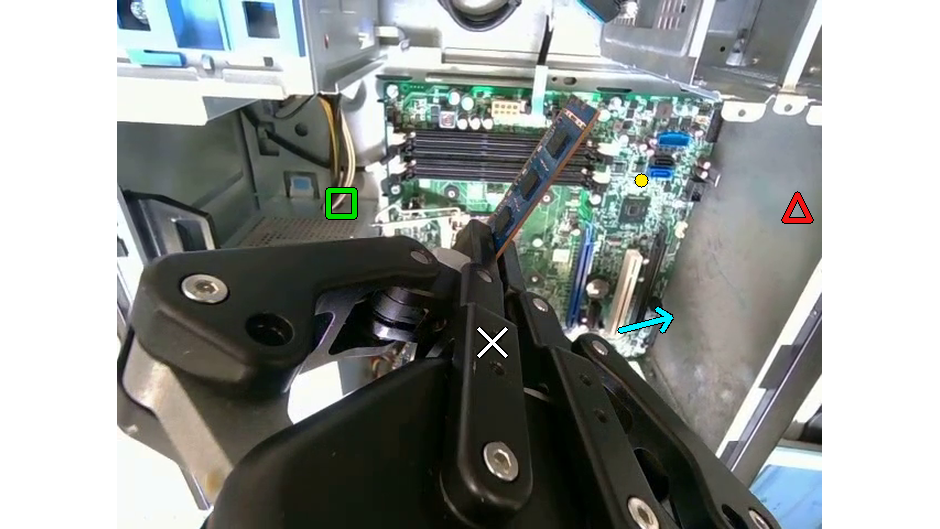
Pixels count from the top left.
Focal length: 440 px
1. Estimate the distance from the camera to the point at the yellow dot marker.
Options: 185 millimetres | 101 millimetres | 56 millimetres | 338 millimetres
338 millimetres
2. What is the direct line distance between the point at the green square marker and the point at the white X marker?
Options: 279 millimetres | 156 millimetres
279 millimetres
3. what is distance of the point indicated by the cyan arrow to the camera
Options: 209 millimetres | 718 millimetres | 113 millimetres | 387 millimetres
387 millimetres
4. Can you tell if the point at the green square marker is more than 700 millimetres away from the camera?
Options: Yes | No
No
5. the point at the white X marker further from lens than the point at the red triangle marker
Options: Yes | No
No
